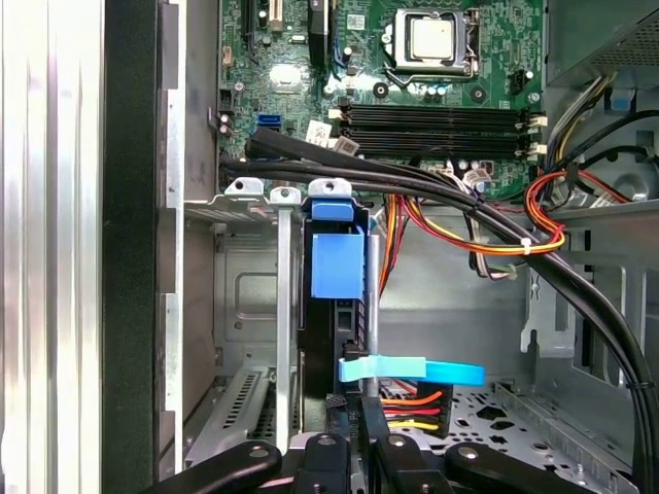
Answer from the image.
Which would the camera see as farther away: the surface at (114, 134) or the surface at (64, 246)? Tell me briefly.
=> The surface at (64, 246), I'd say.
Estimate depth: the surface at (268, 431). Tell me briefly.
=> Roughly 23.4 centimetres from the viewpoint.
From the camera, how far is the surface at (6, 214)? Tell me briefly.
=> The surface at (6, 214) sits about 30.9 centimetres away.
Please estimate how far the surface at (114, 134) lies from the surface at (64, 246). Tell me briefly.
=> About 21.6 centimetres apart.
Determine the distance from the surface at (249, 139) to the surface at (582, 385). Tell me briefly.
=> roughly 27.3 centimetres
